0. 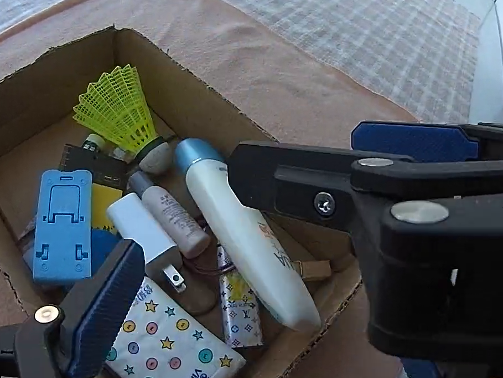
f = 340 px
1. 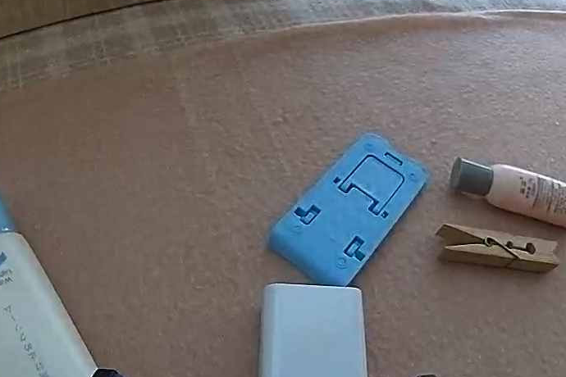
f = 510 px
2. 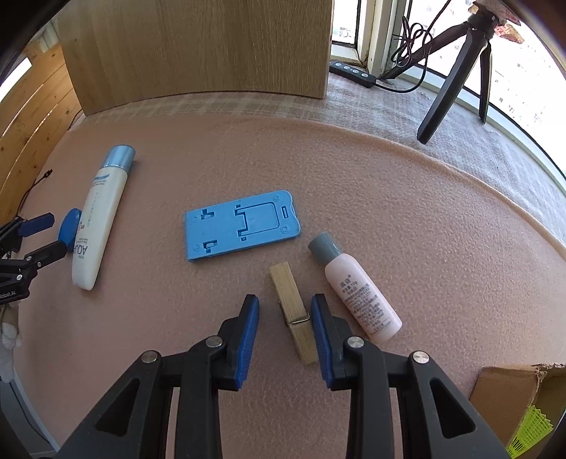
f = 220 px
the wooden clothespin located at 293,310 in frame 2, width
0.5 inches
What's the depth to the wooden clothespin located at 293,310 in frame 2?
4.7 inches
